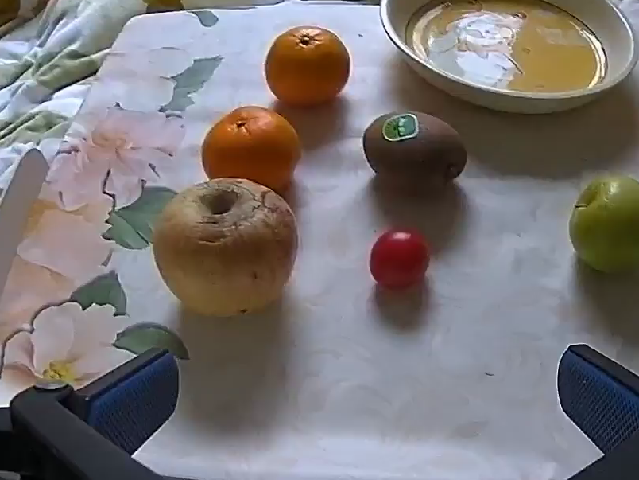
Question: After mirroring the image left-to-right, would the wrinkled yellow apple @ (224, 247) sit to the left or right of the kiwi @ (413, 143)?
Answer: right

Question: Of the kiwi @ (413, 143) or the wrinkled yellow apple @ (224, 247), which would a left-moving sweep hit last?
Answer: the wrinkled yellow apple

Question: If the empty cream plate @ (508, 40) is the target, which direction of camera turn would correct the aim, right or left?
Answer: right

